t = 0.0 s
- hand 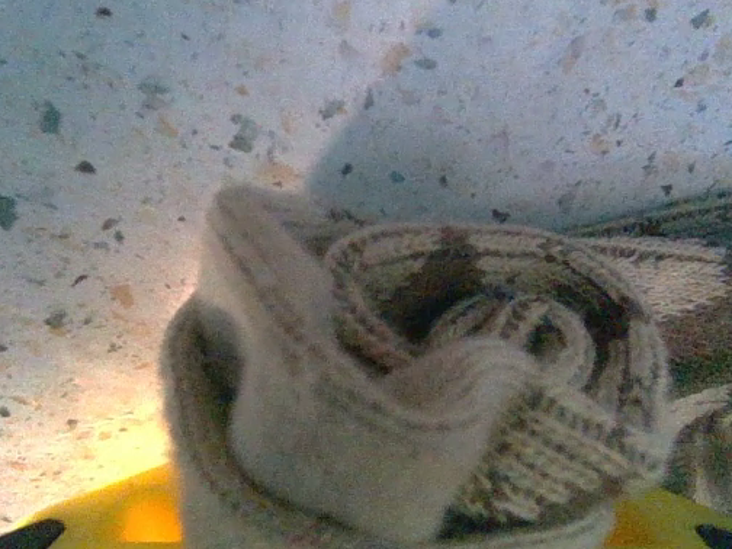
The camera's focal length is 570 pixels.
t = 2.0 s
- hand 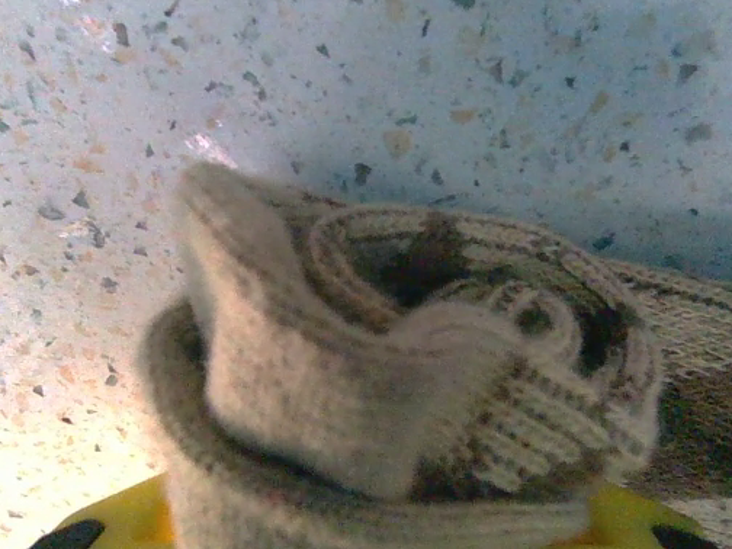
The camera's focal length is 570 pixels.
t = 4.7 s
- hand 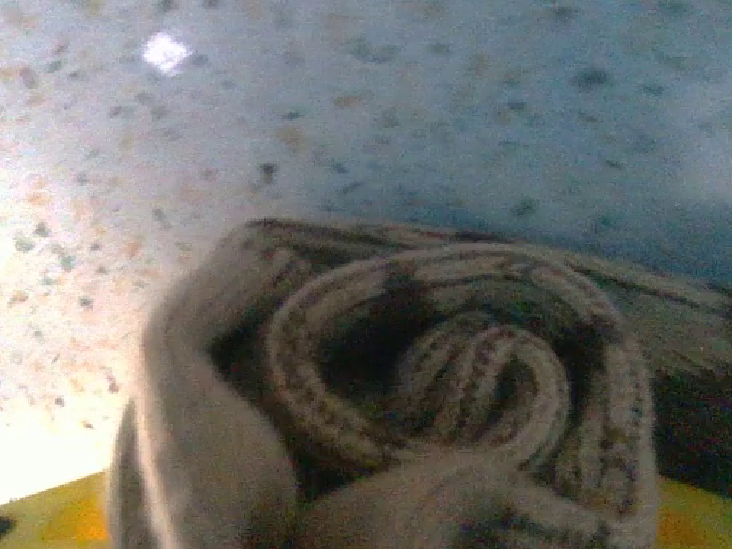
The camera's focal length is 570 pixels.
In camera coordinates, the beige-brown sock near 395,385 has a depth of three inches.
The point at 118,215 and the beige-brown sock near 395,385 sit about two inches from each other.
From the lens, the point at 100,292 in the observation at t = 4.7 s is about four inches away.
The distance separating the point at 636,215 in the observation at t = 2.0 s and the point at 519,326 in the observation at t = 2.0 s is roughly one inch.
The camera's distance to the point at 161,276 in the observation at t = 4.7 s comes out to four inches.
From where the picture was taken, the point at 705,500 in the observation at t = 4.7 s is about three inches away.
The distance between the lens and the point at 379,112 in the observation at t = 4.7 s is three inches.
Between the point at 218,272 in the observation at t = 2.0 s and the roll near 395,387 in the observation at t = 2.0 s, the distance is one inch.
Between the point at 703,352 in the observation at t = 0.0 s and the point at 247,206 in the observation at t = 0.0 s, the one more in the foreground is the point at 247,206 in the observation at t = 0.0 s.
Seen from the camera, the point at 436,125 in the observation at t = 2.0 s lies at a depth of three inches.
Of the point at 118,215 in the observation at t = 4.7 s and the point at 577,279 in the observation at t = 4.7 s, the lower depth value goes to the point at 577,279 in the observation at t = 4.7 s.
